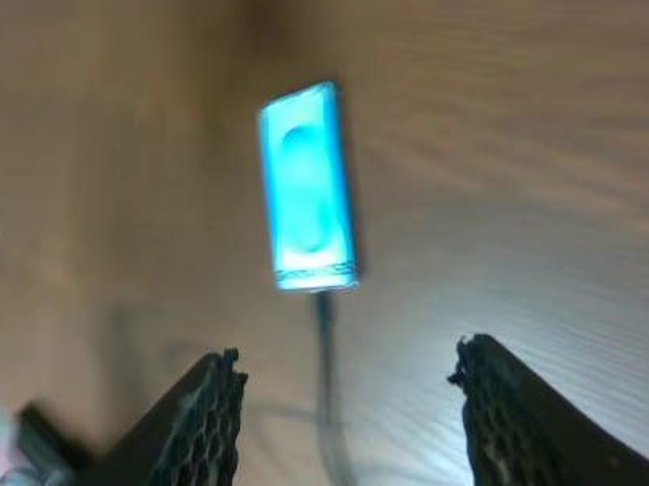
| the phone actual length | 146mm |
